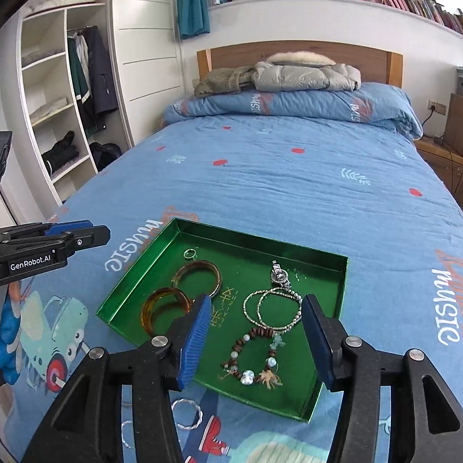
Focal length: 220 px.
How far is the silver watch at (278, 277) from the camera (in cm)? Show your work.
True span ≈ 4.2 cm
Edge pixels: (274, 260), (282, 288)
Span in the image = √((282 − 274)² + (288 − 260)²) = 29 px
Depth = focal length × true span ÷ span in the image = 220 × 4.2 ÷ 29 = 31.9 cm
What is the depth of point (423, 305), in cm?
25.3
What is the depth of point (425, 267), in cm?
30.4
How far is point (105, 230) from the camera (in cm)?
17.9
